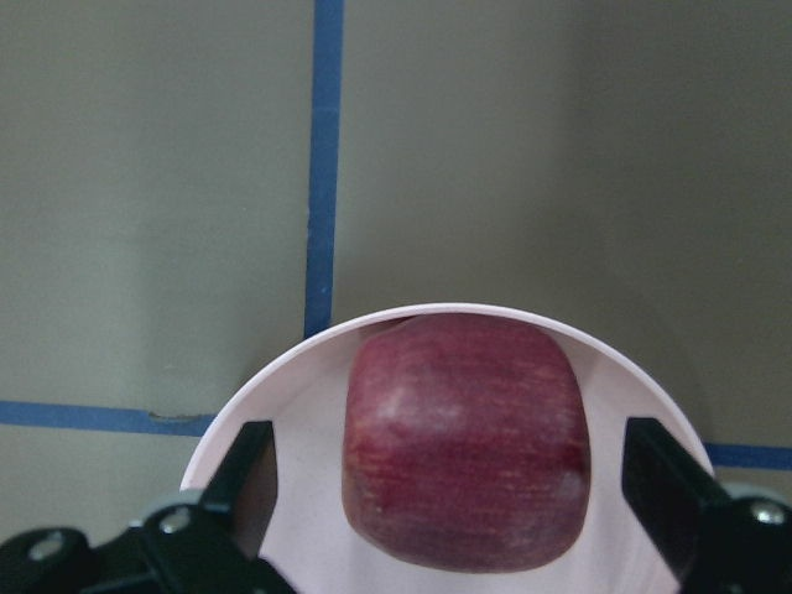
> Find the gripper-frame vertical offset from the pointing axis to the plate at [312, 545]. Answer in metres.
0.072 metres down
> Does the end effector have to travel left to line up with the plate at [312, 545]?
Yep
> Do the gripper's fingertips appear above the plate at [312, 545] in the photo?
Yep
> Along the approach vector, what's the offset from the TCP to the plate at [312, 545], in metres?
About 0.053 metres
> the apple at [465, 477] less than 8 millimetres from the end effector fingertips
Nope
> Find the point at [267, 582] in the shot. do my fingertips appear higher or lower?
Higher
